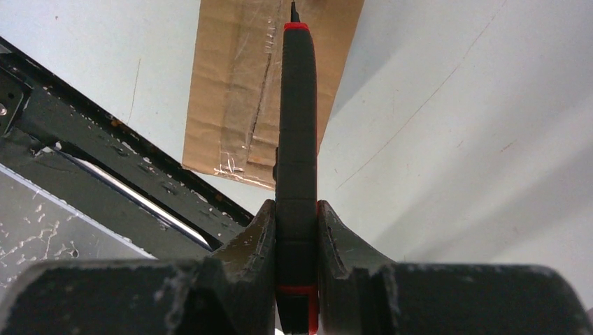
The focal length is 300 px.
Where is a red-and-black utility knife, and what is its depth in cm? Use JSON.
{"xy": [297, 300], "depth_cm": 10.9}
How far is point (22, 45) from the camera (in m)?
0.304
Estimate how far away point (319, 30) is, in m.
0.189
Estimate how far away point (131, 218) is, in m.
0.383
